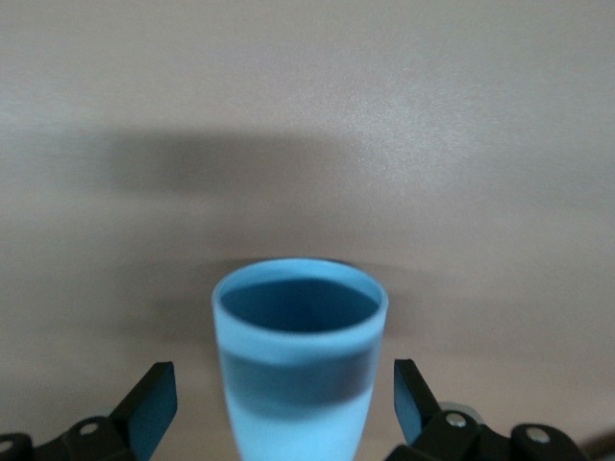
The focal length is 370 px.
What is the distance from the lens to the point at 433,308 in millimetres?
205

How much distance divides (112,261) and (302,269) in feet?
0.334

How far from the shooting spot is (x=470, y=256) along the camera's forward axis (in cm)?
19.8

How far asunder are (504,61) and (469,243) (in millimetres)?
90

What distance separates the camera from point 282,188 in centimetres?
19.0

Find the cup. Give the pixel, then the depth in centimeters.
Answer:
(300, 385), 15.7 centimeters

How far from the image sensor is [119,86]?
17.9 cm

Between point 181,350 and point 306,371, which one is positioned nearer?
point 306,371

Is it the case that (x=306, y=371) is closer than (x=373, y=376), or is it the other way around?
(x=306, y=371)

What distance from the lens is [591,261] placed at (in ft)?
0.651

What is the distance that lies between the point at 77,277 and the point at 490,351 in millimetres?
234

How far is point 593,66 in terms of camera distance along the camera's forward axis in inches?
6.95

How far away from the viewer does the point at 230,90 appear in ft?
0.588

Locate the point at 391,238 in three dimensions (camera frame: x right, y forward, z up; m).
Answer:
(0.043, 0.196, -0.003)

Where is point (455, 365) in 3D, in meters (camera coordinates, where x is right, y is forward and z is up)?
(0.084, 0.213, -0.077)

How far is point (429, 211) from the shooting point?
0.631 ft

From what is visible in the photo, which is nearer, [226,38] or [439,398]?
[226,38]

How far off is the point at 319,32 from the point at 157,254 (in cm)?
13.9
